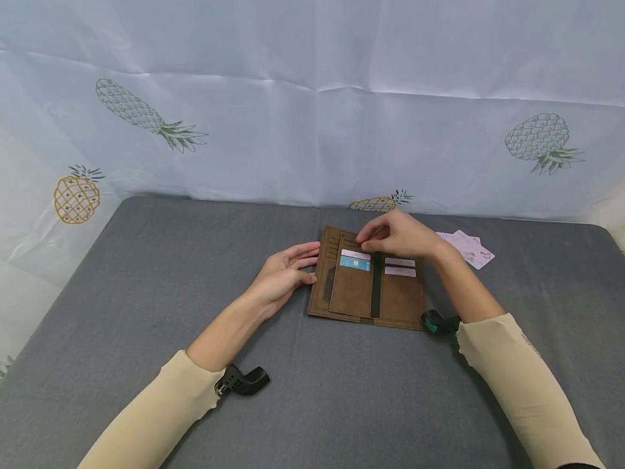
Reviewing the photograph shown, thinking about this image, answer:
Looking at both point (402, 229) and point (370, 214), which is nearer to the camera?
point (402, 229)

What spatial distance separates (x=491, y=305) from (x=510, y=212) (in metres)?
0.341

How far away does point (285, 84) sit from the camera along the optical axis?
15.55 inches

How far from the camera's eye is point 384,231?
54.8 cm

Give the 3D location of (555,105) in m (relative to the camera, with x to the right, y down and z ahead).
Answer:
(0.336, -0.198, 0.392)

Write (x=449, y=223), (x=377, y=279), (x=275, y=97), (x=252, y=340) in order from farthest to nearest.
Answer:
(x=449, y=223)
(x=377, y=279)
(x=252, y=340)
(x=275, y=97)

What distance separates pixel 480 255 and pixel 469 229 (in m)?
0.066

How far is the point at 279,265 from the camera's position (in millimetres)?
461

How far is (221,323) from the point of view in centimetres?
39.6

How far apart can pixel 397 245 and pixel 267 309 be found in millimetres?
216

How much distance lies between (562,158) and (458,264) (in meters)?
0.294

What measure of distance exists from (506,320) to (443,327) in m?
0.085

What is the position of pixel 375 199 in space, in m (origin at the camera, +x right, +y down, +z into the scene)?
(0.128, -0.078, 0.593)

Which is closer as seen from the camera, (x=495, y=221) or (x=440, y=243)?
(x=440, y=243)

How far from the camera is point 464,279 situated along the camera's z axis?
388mm

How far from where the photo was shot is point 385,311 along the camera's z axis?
0.479 m

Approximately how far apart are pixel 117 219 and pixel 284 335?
1.382 ft

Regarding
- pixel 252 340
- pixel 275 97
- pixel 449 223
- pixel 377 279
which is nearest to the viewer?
pixel 275 97

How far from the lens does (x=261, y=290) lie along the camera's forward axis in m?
0.415

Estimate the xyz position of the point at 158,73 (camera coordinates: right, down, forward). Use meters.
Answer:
(-0.198, -0.229, 0.398)

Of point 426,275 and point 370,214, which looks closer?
point 426,275

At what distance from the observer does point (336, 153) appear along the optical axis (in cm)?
49.1

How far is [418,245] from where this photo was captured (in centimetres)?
41.8
